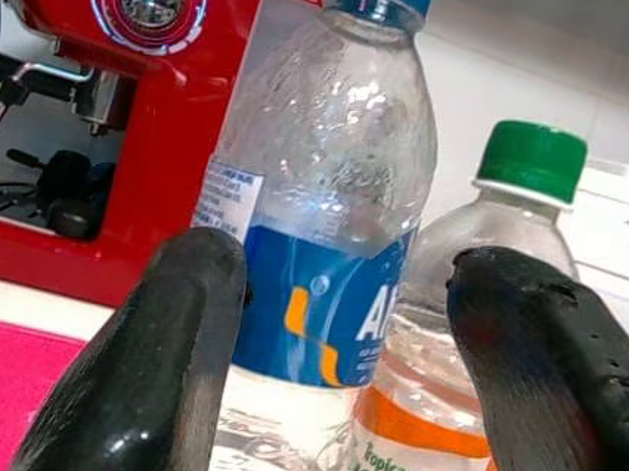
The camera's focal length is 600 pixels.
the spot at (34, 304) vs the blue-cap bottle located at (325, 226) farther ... the spot at (34, 304)
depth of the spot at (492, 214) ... 177 mm
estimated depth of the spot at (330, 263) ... 146 mm
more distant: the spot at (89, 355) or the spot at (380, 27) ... the spot at (380, 27)
